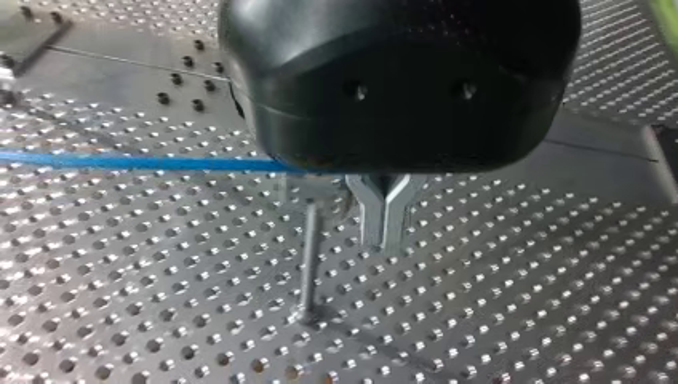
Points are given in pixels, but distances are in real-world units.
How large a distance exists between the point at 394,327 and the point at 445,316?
3.5 centimetres

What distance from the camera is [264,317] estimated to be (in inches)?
11.64

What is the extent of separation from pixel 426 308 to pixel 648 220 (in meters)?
0.214

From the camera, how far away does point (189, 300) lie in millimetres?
297

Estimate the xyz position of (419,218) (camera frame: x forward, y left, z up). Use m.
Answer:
(0.365, -0.058, -0.012)

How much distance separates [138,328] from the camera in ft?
0.928

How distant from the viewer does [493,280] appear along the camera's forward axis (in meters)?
0.335

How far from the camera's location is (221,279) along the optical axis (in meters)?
0.311

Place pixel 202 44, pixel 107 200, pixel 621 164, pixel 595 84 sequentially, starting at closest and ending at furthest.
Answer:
pixel 107 200, pixel 621 164, pixel 202 44, pixel 595 84

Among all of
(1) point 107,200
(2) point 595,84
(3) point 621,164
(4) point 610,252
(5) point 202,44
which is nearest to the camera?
(1) point 107,200

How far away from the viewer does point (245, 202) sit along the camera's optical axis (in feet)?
1.171

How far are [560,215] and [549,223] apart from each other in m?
0.015

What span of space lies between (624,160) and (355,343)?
313 millimetres

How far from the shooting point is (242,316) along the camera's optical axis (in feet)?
0.968

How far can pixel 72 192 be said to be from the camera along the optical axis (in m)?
0.348

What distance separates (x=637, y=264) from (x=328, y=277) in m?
0.233

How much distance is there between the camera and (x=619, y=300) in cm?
33.6

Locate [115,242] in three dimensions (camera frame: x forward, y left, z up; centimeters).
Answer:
(32.0, 14.9, -2.6)

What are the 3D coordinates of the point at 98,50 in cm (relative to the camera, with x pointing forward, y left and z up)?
(45.9, 23.0, 14.3)

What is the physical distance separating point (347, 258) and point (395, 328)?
2.31 inches

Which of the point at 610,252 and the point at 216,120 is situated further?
the point at 216,120

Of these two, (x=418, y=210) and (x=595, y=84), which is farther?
(x=595, y=84)

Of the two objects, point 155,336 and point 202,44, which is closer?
point 155,336
